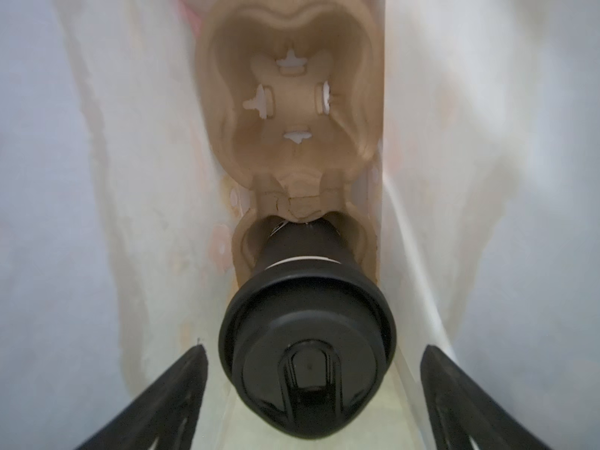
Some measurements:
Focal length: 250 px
Question: In this image, is pixel (165, 405) over 200 mm away from the camera?
Answer: No

Question: how far between pixel (167, 408) and pixel (165, 416)
(Unit: millimeters)
Answer: 2 mm

Question: With pixel (167, 408) as zero, what's the depth of pixel (143, 381)? (Unit: millimeters)
Answer: 169 mm

